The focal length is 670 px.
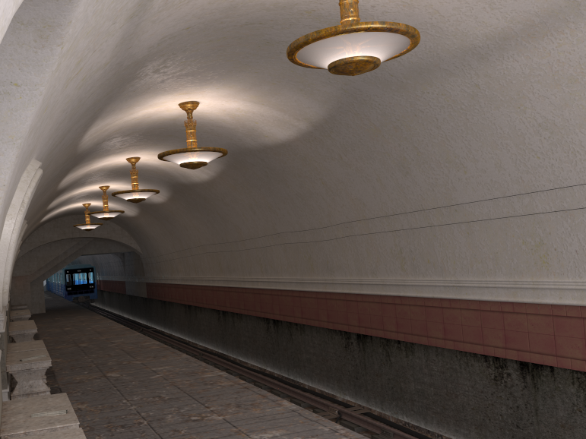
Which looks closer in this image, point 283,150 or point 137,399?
point 137,399

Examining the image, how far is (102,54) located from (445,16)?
314 cm

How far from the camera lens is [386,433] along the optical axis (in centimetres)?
945

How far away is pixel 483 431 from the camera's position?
8.70 m

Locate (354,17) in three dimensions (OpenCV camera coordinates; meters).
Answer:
(0.46, -1.51, 5.12)

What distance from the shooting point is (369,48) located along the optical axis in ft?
16.2

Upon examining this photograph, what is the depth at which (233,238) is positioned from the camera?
54.9 feet

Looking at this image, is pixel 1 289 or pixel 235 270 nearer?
pixel 1 289

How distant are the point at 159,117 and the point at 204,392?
4245 mm

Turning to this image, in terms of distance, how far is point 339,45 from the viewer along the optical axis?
4.88 metres

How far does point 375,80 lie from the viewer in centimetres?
778

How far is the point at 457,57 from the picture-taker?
263 inches

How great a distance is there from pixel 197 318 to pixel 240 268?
216 inches

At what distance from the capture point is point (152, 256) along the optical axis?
87.5 feet

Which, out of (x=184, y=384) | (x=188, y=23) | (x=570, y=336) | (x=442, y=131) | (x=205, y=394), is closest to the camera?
(x=188, y=23)

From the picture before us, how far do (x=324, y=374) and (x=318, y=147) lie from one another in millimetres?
4924

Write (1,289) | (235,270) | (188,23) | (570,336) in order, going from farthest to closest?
(235,270) → (570,336) → (188,23) → (1,289)

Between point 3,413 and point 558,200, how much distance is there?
18.9 ft

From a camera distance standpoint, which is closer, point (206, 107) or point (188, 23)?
point (188, 23)

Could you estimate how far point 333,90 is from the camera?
27.6 feet

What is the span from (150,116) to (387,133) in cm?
365

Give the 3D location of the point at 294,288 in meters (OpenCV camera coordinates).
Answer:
(0.03, 1.42, 13.78)

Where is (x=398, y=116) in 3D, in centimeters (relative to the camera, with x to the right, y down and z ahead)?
(127, -124, 824)
